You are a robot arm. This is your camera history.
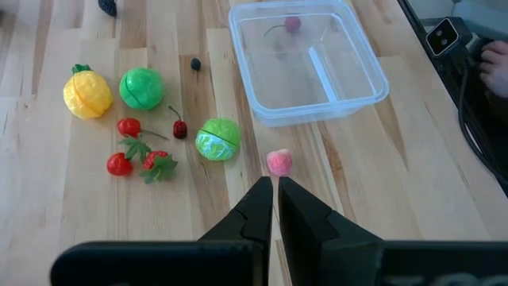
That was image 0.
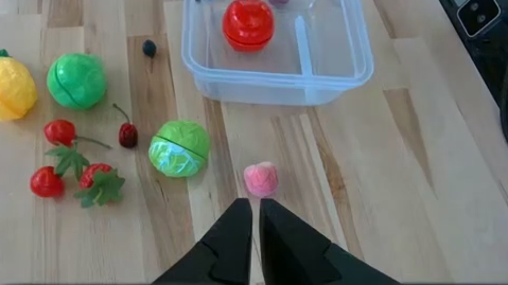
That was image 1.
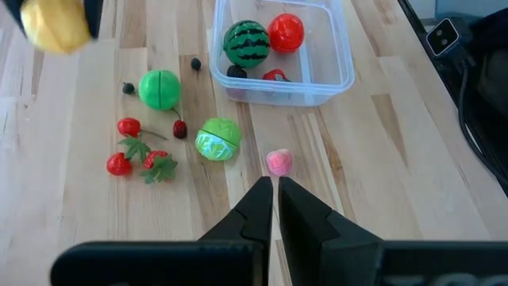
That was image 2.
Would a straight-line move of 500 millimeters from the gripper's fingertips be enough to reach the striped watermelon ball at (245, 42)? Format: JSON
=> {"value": true}
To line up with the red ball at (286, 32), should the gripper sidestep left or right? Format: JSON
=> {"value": "right"}
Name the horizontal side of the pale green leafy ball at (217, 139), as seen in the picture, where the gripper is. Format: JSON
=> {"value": "right"}
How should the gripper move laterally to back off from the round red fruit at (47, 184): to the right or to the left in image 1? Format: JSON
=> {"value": "right"}
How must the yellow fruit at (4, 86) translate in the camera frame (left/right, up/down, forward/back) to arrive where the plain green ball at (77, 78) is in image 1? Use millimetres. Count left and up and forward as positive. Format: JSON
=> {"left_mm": -56, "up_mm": 9, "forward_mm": 12}
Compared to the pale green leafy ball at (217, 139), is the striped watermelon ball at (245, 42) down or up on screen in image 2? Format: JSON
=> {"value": "up"}
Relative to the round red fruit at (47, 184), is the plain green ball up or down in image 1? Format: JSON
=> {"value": "up"}
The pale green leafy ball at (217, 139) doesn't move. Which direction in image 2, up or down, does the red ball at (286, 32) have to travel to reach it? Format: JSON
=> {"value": "down"}
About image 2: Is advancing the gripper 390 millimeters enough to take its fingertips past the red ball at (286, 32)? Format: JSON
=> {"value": true}
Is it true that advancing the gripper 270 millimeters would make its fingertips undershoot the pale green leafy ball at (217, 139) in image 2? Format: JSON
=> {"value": false}
